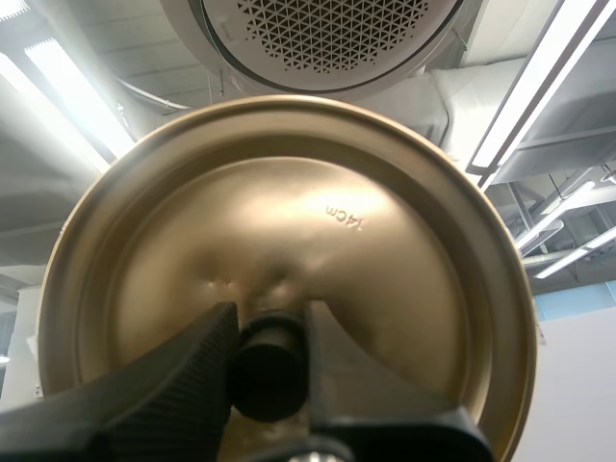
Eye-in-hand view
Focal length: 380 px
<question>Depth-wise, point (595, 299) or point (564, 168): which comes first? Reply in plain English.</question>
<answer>Point (564, 168) is closer.</answer>
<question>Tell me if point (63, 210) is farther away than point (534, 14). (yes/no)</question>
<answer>yes</answer>
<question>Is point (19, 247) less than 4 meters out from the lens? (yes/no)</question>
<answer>yes</answer>
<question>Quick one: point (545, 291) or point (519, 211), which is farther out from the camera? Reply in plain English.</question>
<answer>Point (545, 291) is more distant.</answer>
